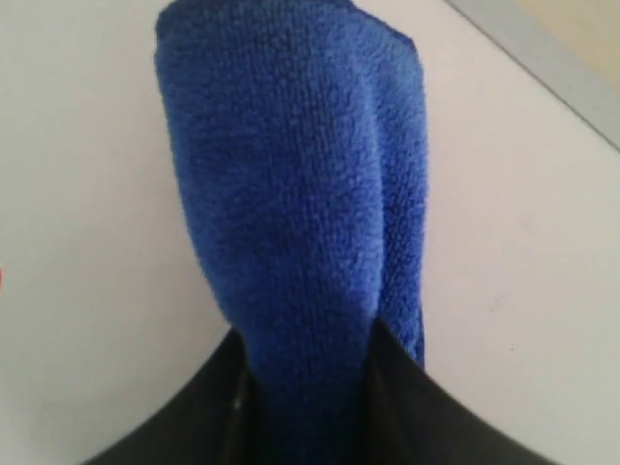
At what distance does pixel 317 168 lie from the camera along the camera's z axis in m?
0.084

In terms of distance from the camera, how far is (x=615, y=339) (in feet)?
0.499

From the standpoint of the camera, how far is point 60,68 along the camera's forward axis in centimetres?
13.8

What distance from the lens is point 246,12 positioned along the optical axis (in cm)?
7.9

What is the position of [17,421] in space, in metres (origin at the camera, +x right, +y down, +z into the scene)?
(-0.073, 0.047, 0.128)

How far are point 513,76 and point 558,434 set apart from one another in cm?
10.6

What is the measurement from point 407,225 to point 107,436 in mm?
93

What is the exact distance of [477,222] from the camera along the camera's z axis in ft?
0.492

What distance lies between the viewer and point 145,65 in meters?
0.141

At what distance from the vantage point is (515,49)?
15.7cm

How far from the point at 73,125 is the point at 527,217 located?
0.133 metres

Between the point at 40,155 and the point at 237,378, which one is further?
the point at 40,155

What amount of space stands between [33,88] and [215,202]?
8.6 centimetres

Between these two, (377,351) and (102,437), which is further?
(102,437)

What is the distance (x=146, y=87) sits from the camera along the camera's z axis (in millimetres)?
141

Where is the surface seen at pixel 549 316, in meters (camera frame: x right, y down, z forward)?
(0.070, 0.025, 0.151)

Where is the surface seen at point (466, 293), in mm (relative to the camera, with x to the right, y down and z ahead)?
(45, 18, 148)

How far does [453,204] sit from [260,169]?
0.273 feet

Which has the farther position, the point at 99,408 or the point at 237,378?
the point at 99,408

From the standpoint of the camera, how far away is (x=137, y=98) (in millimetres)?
140

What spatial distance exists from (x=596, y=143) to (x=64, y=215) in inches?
6.22
